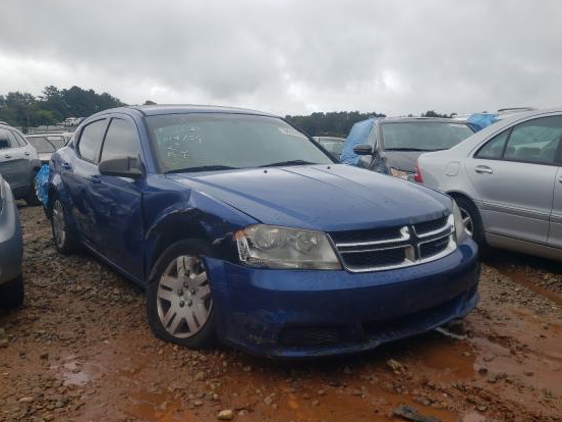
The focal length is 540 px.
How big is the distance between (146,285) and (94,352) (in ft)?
1.74

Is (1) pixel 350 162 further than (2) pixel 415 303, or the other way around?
(1) pixel 350 162

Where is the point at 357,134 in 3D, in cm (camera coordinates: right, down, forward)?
(134, -134, 943)

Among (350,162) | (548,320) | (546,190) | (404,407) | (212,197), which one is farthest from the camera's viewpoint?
(350,162)

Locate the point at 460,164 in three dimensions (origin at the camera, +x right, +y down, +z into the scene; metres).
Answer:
(1.76, -0.45, 5.32)

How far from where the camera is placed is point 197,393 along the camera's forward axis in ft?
8.73

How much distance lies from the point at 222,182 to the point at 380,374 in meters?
1.39

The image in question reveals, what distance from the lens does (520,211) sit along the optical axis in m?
4.70

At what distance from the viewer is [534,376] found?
2.88 m

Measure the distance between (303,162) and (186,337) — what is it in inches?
63.6

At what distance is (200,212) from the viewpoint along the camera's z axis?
9.69 ft

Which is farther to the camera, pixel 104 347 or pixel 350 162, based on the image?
pixel 350 162

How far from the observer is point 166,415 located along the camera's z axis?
247 cm

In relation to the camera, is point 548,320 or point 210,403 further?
point 548,320

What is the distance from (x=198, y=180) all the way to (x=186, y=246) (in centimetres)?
44

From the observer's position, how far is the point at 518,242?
188 inches

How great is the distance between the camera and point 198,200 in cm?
301

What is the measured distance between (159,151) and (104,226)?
0.87 m

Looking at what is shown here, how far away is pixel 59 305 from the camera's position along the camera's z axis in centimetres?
400

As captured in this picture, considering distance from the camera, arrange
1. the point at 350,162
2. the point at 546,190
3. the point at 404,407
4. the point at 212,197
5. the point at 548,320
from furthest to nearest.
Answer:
1. the point at 350,162
2. the point at 546,190
3. the point at 548,320
4. the point at 212,197
5. the point at 404,407

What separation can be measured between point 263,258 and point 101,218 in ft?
6.58

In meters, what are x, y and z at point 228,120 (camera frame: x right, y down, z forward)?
(-0.40, -0.69, 4.13)

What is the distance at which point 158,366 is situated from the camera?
2953 mm
